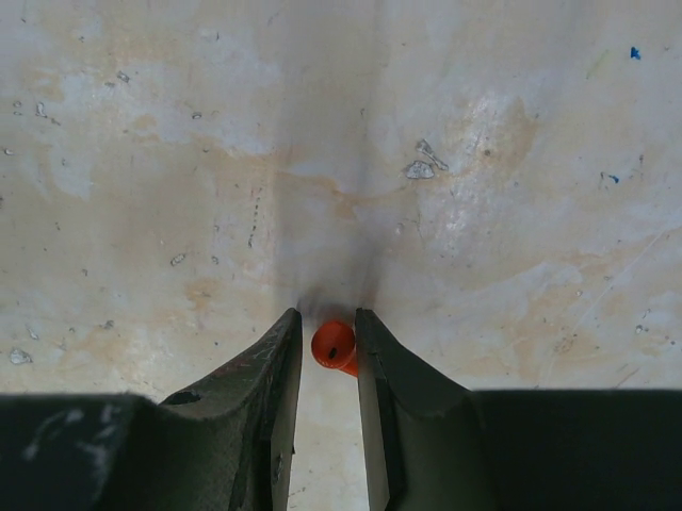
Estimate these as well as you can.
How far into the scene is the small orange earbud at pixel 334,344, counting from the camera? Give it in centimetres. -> 14.6 cm
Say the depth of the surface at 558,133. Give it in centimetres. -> 12.0 cm
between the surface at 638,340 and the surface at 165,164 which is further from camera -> the surface at 638,340
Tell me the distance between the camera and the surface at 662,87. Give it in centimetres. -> 11.4 cm
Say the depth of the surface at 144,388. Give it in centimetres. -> 17.0 cm
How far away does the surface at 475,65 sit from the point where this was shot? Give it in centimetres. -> 11.3 cm
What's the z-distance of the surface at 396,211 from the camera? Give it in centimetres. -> 13.3 cm
